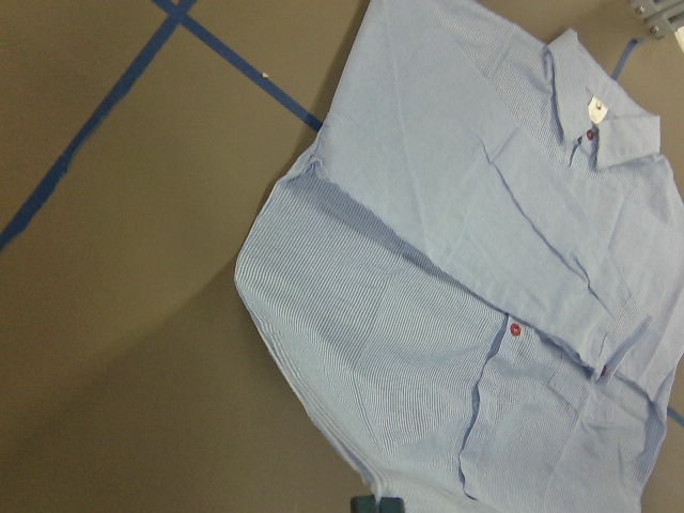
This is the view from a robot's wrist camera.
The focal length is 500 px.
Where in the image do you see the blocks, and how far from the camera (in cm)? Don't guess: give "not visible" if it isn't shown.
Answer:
not visible
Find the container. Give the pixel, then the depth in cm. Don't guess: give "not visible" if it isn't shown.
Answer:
not visible
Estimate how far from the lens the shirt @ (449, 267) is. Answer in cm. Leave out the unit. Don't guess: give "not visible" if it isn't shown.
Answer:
47.2
